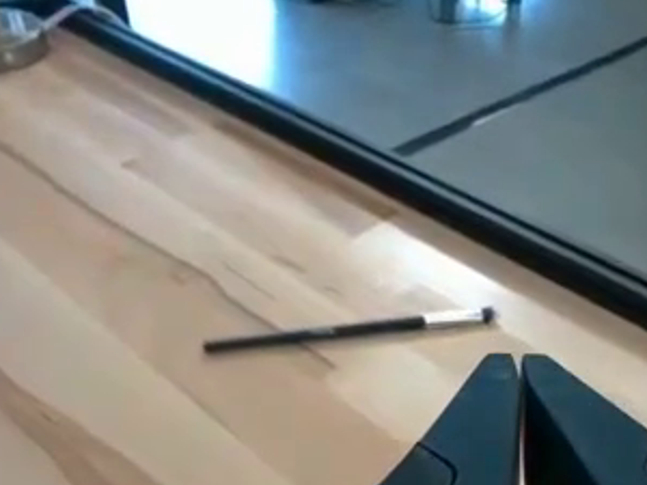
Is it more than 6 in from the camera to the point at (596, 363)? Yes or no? yes
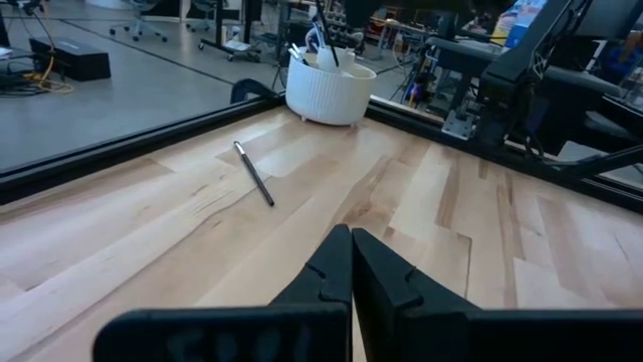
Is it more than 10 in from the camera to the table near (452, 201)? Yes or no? yes
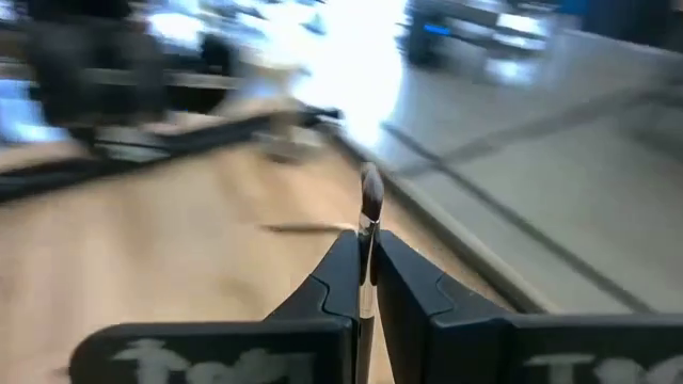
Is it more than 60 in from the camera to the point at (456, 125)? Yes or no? yes
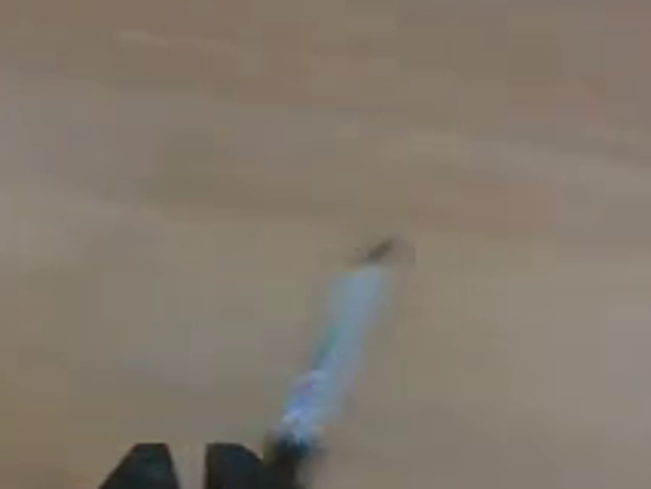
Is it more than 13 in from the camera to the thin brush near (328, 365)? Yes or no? no
